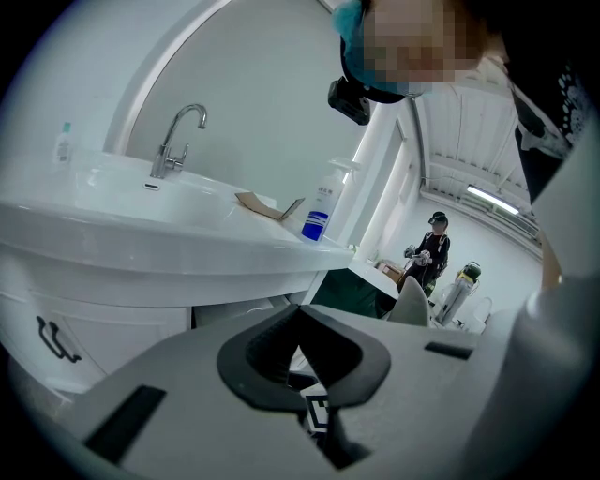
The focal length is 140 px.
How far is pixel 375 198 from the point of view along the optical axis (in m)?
2.023

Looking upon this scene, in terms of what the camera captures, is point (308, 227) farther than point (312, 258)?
Yes

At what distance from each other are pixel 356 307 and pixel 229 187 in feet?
3.057

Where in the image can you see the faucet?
[161,161]

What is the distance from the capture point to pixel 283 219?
1.734ft

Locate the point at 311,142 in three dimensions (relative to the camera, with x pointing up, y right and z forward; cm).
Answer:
(72.6, 8.6, 97.1)

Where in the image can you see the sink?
[142,224]

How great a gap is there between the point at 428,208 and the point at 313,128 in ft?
13.383

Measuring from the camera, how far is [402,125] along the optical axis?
1648 mm

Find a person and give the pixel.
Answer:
[433, 248]

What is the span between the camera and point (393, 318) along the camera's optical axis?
49.0cm

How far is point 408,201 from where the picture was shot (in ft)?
8.814

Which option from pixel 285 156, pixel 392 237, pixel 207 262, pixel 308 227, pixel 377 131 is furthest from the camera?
pixel 392 237

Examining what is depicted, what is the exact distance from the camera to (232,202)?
0.513m

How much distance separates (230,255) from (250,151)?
0.815m

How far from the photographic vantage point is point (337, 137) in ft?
3.592

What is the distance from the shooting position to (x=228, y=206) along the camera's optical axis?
483 mm

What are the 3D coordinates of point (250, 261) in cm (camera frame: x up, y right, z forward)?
(-3.3, -6.7, 18.3)

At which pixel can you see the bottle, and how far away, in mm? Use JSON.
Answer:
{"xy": [319, 211], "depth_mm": 362}

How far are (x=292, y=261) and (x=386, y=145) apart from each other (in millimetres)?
1848
